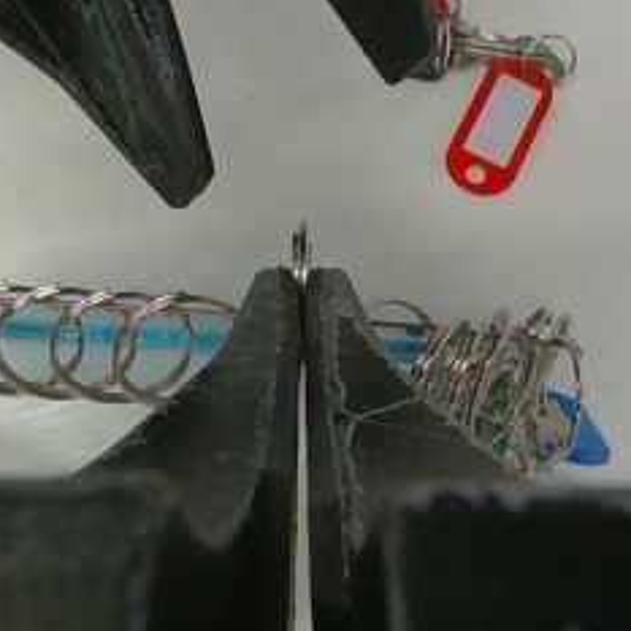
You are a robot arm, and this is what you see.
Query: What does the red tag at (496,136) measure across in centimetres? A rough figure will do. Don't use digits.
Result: two centimetres
